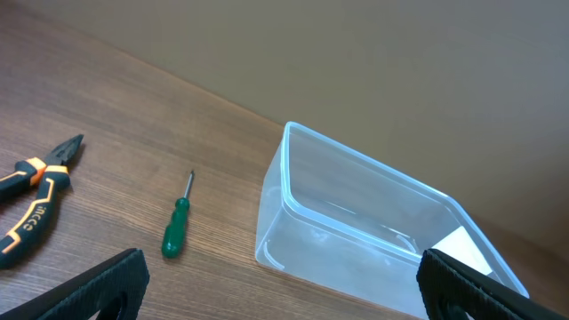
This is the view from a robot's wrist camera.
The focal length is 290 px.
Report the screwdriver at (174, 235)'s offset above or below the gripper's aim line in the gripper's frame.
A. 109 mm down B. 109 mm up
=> A
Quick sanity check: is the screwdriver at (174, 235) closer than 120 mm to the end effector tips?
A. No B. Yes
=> A
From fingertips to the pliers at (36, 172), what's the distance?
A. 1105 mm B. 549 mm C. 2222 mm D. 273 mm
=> D
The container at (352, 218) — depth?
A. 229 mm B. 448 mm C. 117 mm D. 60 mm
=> B
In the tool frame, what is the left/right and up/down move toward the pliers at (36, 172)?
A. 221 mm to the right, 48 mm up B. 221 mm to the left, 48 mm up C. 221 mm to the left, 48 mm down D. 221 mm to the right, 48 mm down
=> C
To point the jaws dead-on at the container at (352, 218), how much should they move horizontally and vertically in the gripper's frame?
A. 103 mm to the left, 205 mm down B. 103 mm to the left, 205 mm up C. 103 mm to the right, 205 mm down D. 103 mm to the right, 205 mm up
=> C
